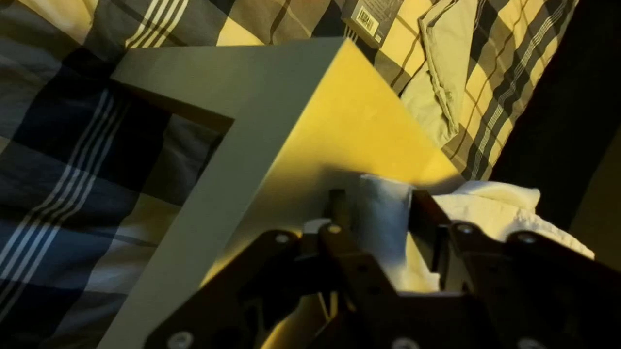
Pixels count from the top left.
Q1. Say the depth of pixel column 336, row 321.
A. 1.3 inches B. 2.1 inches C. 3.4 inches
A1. C. 3.4 inches

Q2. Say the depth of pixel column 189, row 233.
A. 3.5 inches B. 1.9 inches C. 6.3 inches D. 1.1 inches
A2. C. 6.3 inches

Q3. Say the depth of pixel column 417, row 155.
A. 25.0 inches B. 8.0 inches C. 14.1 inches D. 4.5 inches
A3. B. 8.0 inches

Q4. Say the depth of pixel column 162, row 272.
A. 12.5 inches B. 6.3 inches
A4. B. 6.3 inches

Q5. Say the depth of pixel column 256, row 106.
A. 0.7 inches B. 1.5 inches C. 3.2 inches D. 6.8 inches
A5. D. 6.8 inches

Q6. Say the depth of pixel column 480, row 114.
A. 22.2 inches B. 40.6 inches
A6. B. 40.6 inches

